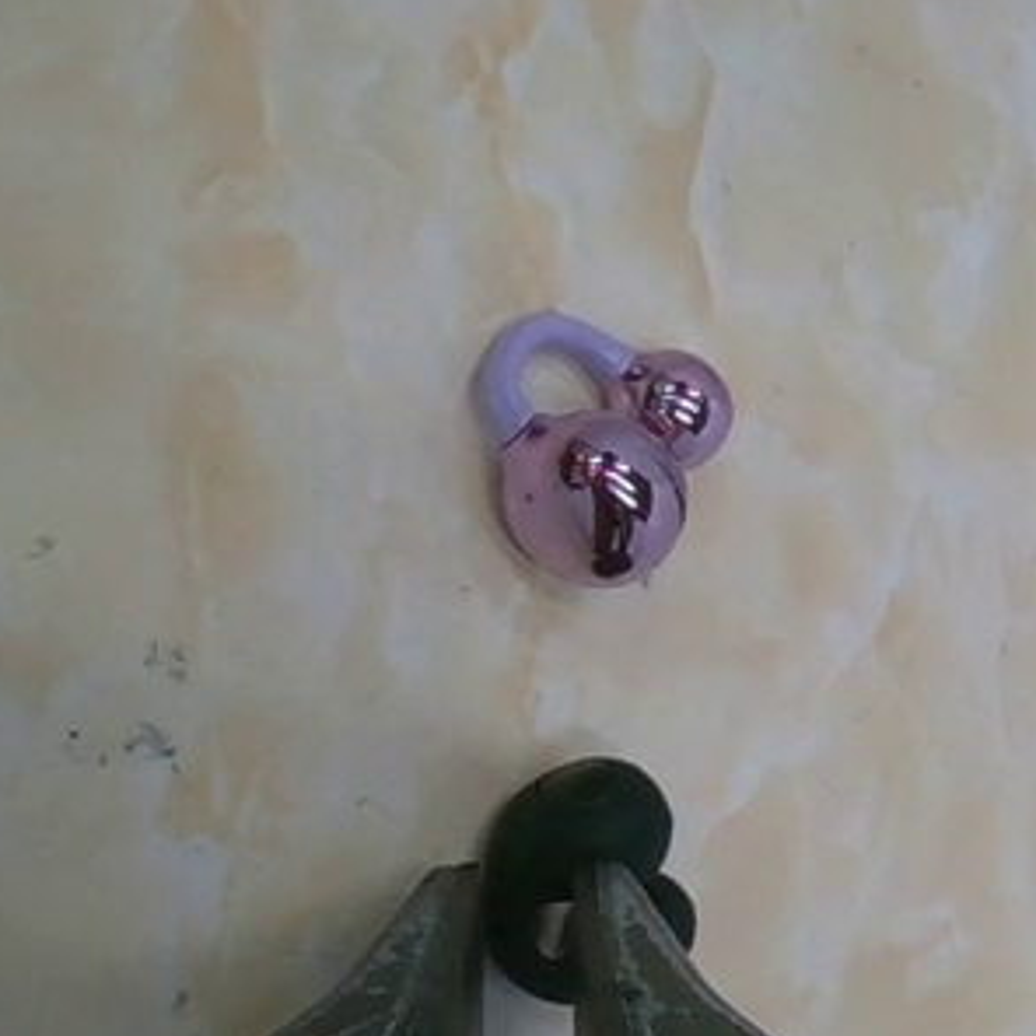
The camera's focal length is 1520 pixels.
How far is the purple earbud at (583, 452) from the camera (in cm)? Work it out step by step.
True size ≈ 2.1 cm
Edges: (487, 423), (684, 484)
Size in the image = √((684 − 487)² + (484 − 423)²) = 206 px
Distance from the camera = focal length × true size / size in the image = 1520 × 2.1 / 206 = 15.5 cm
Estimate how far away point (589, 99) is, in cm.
15.9
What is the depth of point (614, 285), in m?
0.16
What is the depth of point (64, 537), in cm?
12.4
